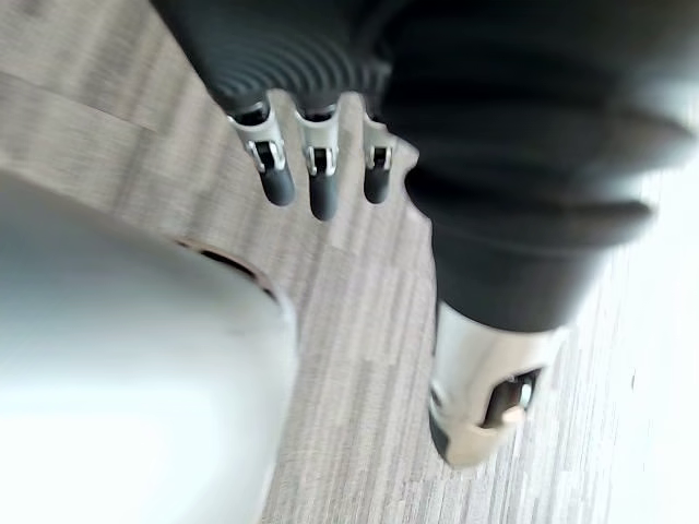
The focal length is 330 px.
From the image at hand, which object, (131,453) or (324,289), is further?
(324,289)

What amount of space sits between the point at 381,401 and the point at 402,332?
156mm

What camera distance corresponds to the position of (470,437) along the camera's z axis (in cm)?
8.0

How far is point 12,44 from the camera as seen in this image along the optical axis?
43.7 cm

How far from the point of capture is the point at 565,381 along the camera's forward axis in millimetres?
1035

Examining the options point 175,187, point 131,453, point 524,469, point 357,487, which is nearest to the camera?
point 131,453

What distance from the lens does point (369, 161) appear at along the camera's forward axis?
0.464ft

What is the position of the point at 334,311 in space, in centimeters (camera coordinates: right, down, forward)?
(-4.8, 8.3, 66.9)

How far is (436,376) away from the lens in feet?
0.265

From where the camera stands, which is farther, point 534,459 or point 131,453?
point 534,459

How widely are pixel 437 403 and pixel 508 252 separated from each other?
0.046 m

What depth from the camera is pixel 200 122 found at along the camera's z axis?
553mm

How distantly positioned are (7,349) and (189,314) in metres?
0.052

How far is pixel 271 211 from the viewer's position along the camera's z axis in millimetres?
608

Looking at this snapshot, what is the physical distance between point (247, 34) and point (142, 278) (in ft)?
0.287

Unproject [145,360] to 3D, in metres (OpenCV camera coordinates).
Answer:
(-0.071, 0.030, 0.110)

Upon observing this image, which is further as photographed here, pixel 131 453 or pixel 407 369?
pixel 407 369

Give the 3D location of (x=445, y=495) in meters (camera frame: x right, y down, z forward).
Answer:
(0.210, 0.546, 0.801)

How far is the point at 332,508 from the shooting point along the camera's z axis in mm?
650

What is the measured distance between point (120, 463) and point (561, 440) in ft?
4.072

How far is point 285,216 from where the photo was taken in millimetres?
622

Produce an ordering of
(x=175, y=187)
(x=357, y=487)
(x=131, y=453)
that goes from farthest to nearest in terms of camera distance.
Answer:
(x=357, y=487)
(x=175, y=187)
(x=131, y=453)

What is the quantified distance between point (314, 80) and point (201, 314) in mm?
101
